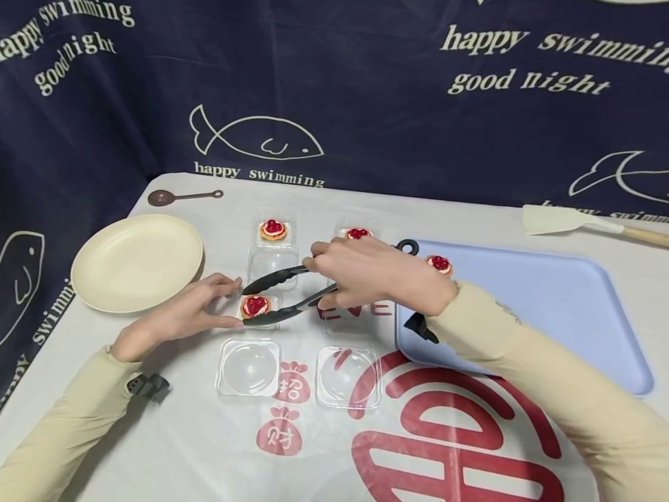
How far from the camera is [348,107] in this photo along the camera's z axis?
46.6 centimetres

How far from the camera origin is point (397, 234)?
574 mm

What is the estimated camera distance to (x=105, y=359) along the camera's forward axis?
0.31 meters

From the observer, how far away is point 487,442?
1.316 ft

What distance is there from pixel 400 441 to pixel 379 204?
1.325ft

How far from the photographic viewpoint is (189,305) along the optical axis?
36.1cm

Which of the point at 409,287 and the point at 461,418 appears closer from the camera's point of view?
the point at 409,287

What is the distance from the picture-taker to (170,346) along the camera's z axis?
1.396ft

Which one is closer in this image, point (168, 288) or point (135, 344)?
point (135, 344)

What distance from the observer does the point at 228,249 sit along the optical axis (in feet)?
1.74

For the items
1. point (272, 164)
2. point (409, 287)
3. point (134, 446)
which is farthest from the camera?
point (272, 164)

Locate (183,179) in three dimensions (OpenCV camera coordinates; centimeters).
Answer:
(-29.7, -15.7, 62.1)

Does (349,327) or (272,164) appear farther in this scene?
(272,164)

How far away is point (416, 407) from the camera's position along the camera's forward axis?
414mm

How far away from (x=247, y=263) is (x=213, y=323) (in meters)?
0.14

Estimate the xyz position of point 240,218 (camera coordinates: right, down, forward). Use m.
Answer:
(-0.167, -0.063, 0.571)

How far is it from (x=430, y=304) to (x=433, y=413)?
0.660 ft

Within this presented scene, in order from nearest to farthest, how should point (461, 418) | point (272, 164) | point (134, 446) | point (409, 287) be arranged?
point (409, 287)
point (134, 446)
point (461, 418)
point (272, 164)

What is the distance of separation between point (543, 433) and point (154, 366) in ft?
1.55

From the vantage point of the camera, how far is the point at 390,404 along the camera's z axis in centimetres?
41.3

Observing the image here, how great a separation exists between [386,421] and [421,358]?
0.308 ft

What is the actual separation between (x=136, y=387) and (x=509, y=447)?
1.367 ft

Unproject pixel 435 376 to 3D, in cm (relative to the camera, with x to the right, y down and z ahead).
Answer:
(12.5, 17.4, 43.6)
